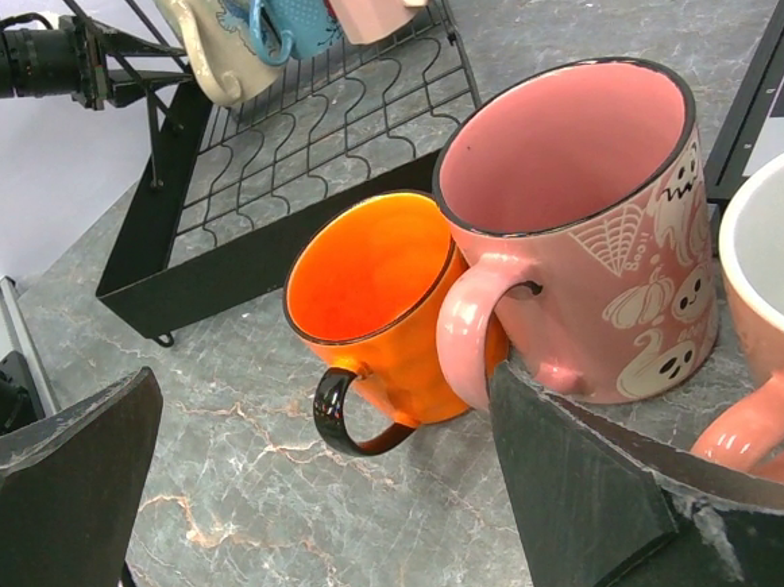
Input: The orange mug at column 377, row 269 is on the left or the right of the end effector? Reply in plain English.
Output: To grasp the orange mug at column 377, row 269, the jaws have to slide right.
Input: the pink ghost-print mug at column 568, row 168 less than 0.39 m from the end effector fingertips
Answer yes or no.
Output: Yes
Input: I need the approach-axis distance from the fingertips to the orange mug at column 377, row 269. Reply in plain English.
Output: The fingertips would draw even with the orange mug at column 377, row 269 after a forward move of 0.127 m.
